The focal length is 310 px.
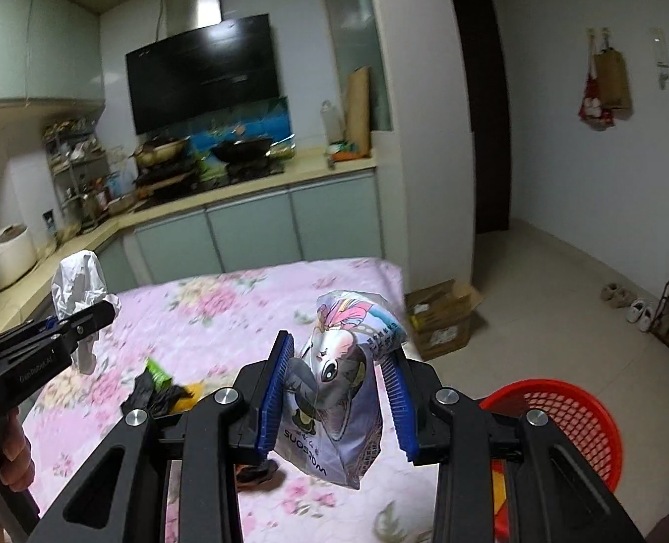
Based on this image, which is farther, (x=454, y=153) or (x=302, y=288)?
(x=454, y=153)

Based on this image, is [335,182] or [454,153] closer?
[454,153]

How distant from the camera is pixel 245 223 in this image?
1251 mm

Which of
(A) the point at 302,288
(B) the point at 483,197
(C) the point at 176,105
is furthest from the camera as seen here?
(B) the point at 483,197

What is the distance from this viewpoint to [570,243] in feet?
5.548

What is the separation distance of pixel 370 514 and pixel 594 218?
2121 mm

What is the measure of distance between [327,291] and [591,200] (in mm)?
1933

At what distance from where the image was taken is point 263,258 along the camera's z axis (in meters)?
1.338

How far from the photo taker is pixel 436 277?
125.3 cm

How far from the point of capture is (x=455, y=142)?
3.297 feet

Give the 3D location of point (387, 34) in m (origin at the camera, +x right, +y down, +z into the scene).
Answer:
(0.177, -0.796, 0.790)

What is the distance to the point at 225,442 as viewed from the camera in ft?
0.207

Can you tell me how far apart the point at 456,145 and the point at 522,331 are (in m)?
0.908

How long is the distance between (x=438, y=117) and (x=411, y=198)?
32.4cm

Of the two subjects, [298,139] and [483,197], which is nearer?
[298,139]

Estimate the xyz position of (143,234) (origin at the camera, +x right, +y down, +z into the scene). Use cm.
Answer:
(-85.0, -16.2, 115.8)

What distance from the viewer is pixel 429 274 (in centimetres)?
124.0

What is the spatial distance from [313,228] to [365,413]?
125.8 centimetres

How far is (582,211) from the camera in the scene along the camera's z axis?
59.15 inches

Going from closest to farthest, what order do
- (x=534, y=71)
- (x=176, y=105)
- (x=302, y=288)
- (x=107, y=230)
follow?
(x=302, y=288)
(x=107, y=230)
(x=176, y=105)
(x=534, y=71)

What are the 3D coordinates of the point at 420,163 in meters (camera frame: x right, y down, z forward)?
(0.310, -0.388, 1.019)

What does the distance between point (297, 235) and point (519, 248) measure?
1617 mm

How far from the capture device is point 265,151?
4.596ft
